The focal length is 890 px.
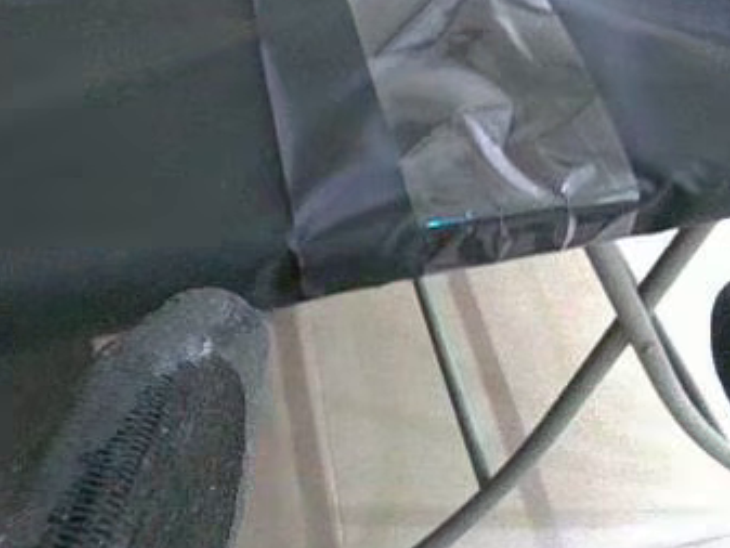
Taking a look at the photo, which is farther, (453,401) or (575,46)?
(453,401)

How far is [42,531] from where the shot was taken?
0.063m

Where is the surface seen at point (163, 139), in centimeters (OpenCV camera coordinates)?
(-5.2, -3.5, 23.2)

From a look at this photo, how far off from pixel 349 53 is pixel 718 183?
10.7 centimetres

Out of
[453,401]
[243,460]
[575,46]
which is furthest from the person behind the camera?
[453,401]

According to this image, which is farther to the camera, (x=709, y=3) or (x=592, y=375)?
(x=592, y=375)

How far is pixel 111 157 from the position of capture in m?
0.229

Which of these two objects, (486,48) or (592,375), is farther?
(592,375)

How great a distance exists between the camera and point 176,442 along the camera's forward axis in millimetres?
74

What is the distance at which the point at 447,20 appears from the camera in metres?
0.257

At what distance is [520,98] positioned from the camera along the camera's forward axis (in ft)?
0.764

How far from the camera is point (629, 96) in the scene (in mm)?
234

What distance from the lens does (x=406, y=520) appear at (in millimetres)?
936

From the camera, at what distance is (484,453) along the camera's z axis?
95.9 centimetres

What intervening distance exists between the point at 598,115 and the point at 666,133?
0.018 meters

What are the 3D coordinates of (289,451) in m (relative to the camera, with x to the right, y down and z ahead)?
(-0.083, 0.196, 1.007)

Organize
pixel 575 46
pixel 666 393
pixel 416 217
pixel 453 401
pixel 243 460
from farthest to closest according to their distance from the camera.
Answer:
pixel 453 401
pixel 666 393
pixel 575 46
pixel 416 217
pixel 243 460

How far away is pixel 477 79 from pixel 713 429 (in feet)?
1.820

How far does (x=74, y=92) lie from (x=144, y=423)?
0.654 ft

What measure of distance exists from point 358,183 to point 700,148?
90 mm

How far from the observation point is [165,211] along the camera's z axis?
0.214 m

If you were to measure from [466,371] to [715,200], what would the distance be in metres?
0.842

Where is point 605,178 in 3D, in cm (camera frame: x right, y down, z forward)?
(5.9, -2.3, 21.3)
